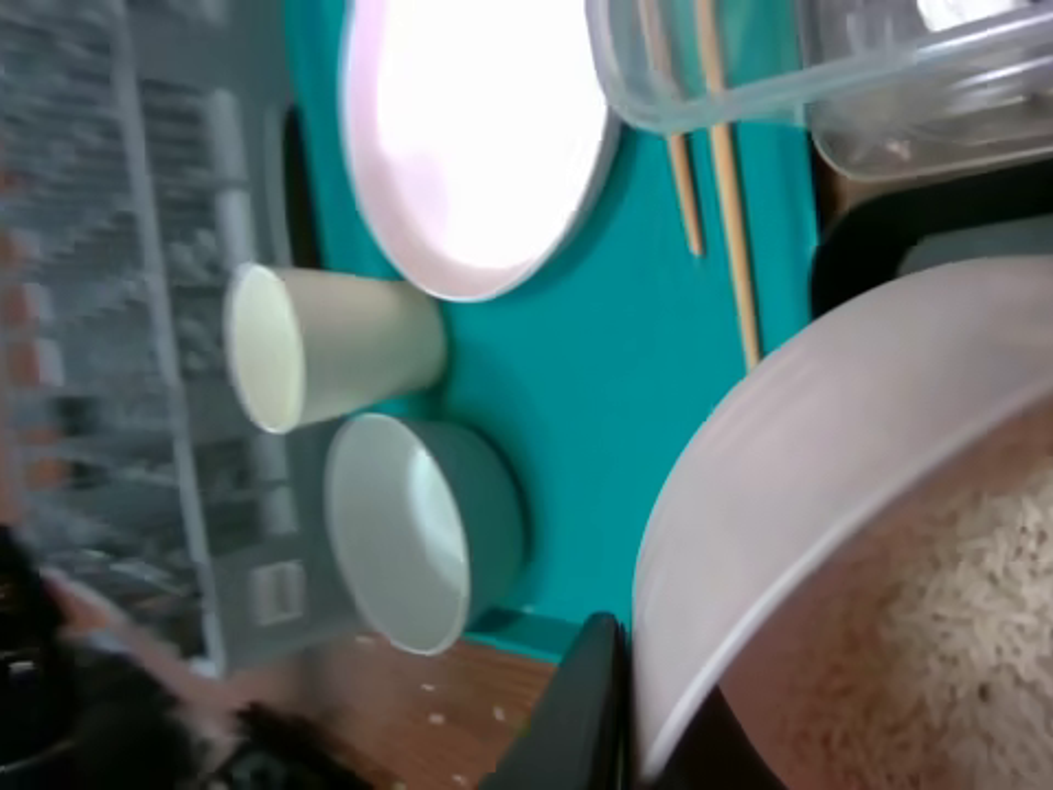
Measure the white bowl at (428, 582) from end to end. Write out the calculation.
True size ≈ 11.1 cm
Edge pixels: (418, 424), (434, 652)
Size in pixels = √((434 - 418)² + (652 - 424)²) = 229 px
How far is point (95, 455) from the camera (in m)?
0.690
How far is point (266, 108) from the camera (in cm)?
39.4
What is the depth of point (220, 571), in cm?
37.6
